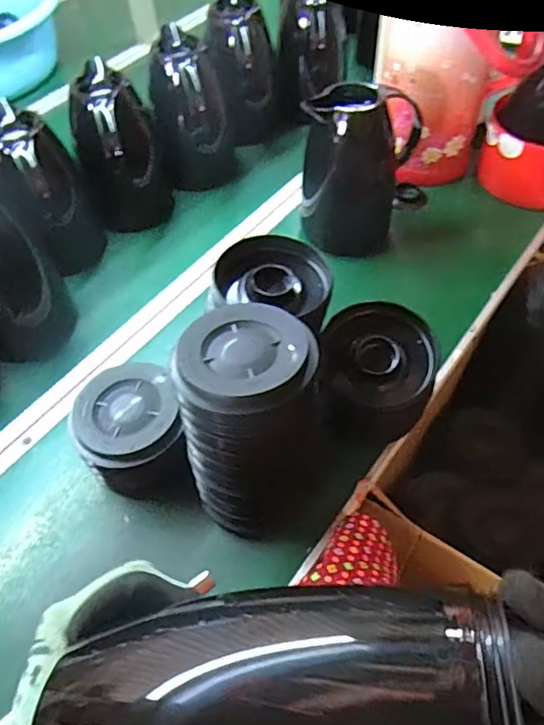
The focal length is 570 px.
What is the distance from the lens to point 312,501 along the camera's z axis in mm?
626

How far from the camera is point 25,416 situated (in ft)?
2.19

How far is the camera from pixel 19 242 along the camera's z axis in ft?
2.23

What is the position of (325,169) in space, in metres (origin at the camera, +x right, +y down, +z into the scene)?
(0.070, -0.252, 0.744)

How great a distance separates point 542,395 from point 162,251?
61.4cm

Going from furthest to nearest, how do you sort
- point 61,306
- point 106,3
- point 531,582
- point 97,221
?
1. point 106,3
2. point 97,221
3. point 61,306
4. point 531,582

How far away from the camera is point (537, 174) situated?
85.6 centimetres

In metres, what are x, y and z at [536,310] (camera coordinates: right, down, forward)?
(0.367, -0.072, 0.793)

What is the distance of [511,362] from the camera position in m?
0.90

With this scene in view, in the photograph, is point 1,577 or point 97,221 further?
point 97,221

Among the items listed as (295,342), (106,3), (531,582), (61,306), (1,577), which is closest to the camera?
(531,582)

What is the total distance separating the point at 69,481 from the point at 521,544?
633 mm

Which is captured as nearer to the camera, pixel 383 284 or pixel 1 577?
pixel 1 577

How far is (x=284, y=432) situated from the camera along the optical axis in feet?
1.99

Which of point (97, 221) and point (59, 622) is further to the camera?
point (97, 221)

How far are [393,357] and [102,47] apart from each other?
3.320ft

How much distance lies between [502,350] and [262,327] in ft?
1.83

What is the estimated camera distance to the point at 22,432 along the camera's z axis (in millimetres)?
657

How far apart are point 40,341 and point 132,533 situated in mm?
294

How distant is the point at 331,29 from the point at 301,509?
2.522 feet

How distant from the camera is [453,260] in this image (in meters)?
0.83

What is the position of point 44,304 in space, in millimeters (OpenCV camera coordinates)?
(-292, -74, 731)

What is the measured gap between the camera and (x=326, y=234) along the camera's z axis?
82.8 centimetres
